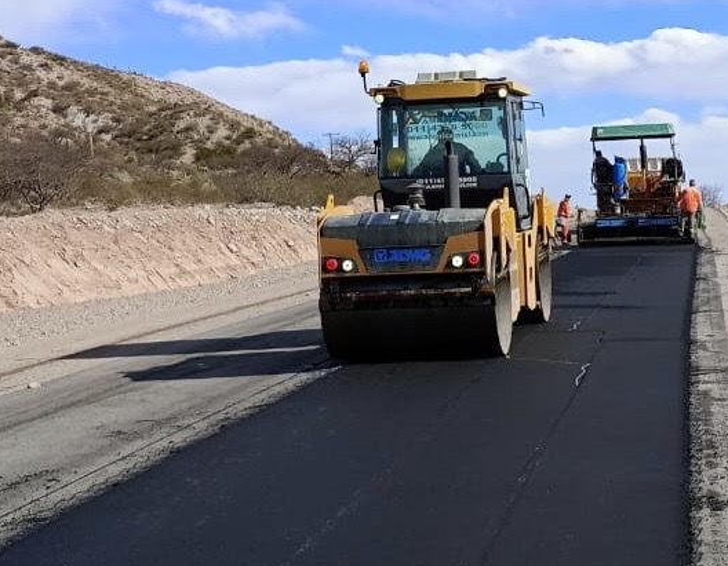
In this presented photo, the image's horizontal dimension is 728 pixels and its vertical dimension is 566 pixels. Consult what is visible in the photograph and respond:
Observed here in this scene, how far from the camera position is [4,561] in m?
7.15

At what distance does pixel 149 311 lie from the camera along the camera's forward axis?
22302 millimetres

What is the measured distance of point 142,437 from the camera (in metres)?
10.4

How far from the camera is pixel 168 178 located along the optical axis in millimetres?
49496

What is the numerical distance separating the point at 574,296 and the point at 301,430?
11.3 m

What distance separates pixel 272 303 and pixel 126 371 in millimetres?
8367

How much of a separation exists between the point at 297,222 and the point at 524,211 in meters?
23.5

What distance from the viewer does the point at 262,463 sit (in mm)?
9198

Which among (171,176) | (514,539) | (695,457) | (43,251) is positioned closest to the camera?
(514,539)

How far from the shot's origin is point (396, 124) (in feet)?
50.7

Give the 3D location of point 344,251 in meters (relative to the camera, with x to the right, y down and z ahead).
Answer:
(-0.19, -0.31, 13.55)

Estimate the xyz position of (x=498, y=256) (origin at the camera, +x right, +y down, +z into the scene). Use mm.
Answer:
(1371, -269, 13878)

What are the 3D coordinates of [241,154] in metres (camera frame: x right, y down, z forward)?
(-5.15, -5.43, 59.17)

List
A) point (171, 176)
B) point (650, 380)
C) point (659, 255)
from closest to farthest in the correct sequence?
point (650, 380), point (659, 255), point (171, 176)

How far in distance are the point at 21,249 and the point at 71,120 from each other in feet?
143

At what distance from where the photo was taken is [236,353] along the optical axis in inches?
611

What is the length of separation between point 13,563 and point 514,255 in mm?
8716

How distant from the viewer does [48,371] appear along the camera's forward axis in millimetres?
14702

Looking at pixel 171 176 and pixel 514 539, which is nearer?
pixel 514 539

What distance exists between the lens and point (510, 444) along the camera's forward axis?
9464 millimetres

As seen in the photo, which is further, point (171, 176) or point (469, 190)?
point (171, 176)

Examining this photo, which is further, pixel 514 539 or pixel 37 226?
pixel 37 226

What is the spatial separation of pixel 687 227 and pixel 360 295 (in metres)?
23.5
